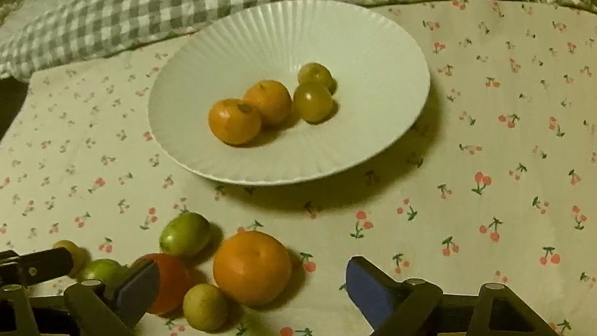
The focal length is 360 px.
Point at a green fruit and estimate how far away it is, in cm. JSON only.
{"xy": [185, 235], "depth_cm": 21.4}
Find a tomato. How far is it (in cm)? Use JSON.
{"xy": [171, 289], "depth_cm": 19.3}
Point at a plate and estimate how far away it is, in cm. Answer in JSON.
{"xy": [288, 34], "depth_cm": 31.3}
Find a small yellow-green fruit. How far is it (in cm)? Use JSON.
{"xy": [206, 307], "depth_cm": 18.5}
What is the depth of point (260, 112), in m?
0.256
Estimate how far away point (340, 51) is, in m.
0.291
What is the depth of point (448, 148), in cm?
22.5
